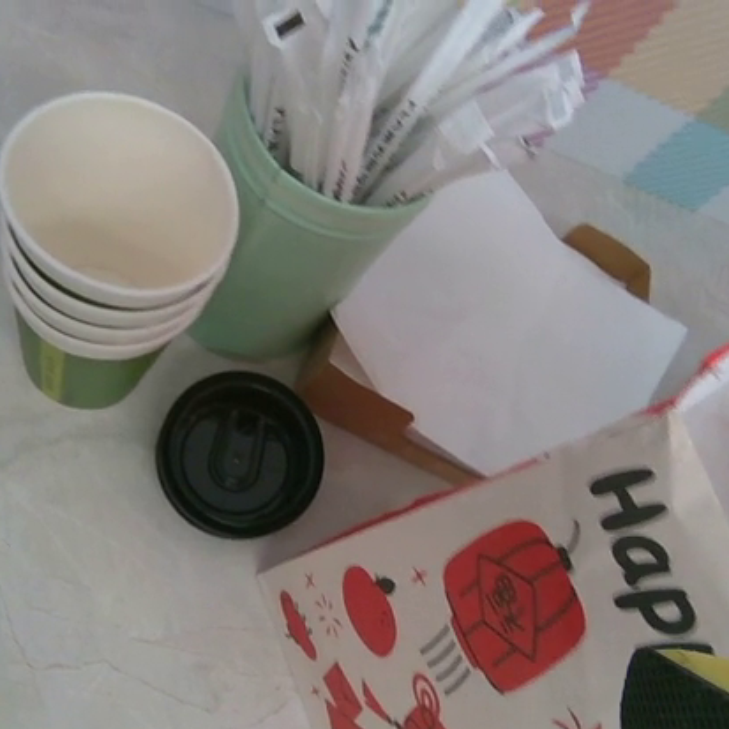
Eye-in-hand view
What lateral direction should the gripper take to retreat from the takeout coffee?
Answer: right
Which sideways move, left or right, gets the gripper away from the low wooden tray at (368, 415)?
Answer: left
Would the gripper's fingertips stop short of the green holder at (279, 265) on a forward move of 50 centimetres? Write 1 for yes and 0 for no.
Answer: 0
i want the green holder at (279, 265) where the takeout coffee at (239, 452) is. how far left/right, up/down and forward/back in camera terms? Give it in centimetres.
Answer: 2.2 centimetres to the left / 9.2 centimetres down / 5.2 centimetres forward
